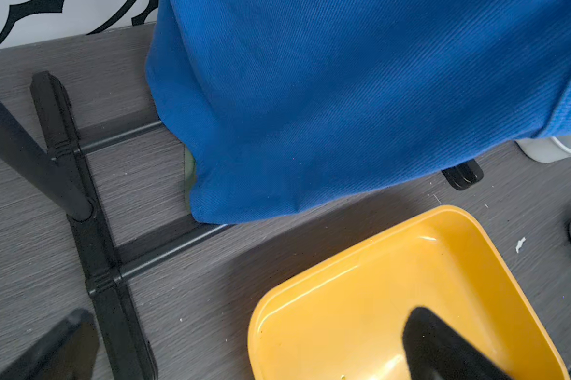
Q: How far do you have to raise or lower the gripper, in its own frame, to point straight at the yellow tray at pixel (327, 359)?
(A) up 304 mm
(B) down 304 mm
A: (B) down 304 mm
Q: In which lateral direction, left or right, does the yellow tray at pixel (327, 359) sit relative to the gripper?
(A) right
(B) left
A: (A) right
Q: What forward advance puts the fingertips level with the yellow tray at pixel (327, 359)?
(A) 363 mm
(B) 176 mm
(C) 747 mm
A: (B) 176 mm
